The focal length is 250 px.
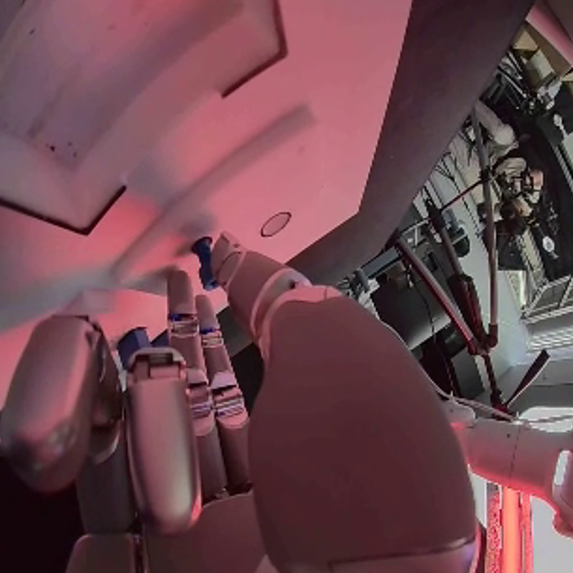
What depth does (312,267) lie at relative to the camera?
36.2 cm

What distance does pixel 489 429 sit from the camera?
335 mm

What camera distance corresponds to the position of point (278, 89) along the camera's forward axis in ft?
0.286

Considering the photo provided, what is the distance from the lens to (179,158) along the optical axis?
0.085 metres

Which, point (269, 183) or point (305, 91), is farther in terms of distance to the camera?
point (269, 183)

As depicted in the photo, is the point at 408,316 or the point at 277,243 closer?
the point at 277,243

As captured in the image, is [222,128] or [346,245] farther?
[346,245]

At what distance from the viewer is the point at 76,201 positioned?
4.9 cm

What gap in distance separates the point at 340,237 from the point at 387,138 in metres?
0.156

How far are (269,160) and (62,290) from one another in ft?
0.343

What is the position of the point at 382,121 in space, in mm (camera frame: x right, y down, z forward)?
(58, -83, 141)

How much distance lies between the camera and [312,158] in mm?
130

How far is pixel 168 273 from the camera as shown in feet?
0.436

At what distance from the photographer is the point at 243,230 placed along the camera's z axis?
14.6 cm

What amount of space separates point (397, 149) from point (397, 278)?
1321mm

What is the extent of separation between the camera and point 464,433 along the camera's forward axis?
0.355m

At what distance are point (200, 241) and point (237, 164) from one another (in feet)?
0.132

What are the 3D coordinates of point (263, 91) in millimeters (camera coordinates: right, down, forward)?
(-7, -57, 84)

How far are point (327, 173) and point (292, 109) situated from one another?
6.6 centimetres

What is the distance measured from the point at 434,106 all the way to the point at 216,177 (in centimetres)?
16.9

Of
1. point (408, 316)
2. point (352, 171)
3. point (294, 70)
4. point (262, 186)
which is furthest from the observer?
point (408, 316)

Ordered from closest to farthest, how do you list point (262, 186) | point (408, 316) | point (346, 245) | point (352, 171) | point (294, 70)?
1. point (294, 70)
2. point (262, 186)
3. point (352, 171)
4. point (346, 245)
5. point (408, 316)

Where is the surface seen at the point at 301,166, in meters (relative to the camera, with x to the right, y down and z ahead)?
(0.008, -0.050, 0.129)
